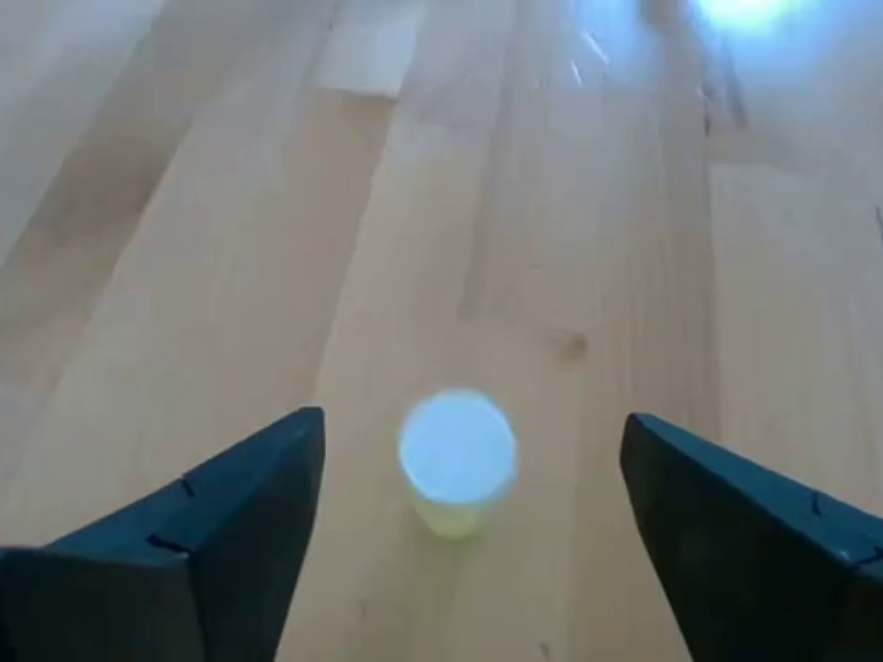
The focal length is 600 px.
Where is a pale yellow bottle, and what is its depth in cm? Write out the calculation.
Location: (458, 444)
Endpoints: (409, 486), (514, 434)
Span in the image = √((514 − 409)² + (486 − 434)²) = 117 px
Real span ≈ 2.7 cm
Depth = focal length × real span / span in the image = 600 × 2.7 / 117 = 13.8 cm
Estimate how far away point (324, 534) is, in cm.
19.0
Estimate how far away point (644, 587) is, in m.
0.179
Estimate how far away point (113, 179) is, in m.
0.266
